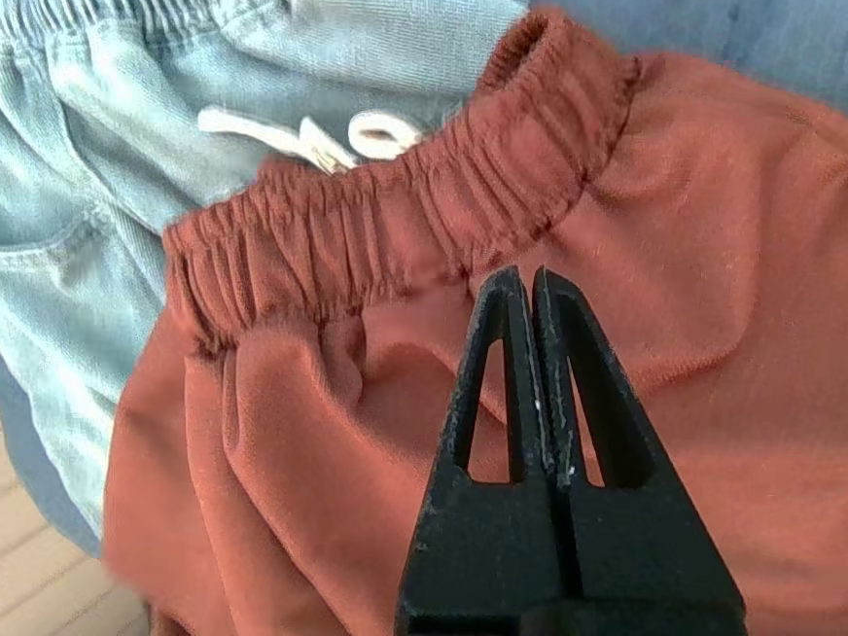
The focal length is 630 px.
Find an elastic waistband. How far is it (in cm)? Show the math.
Pixel: (321, 243)
Opposite edges: (182, 326), (637, 66)
Apparent size = sqrt((637 - 182)^2 + (326 - 66)^2) = 524 px
Real size: about 14.5 cm
Distance = focal length * real size / apparent size = 630 * 14.5 / 524 = 17.4 cm
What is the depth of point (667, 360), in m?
0.161
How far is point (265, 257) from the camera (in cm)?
16.3
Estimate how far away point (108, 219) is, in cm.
29.9
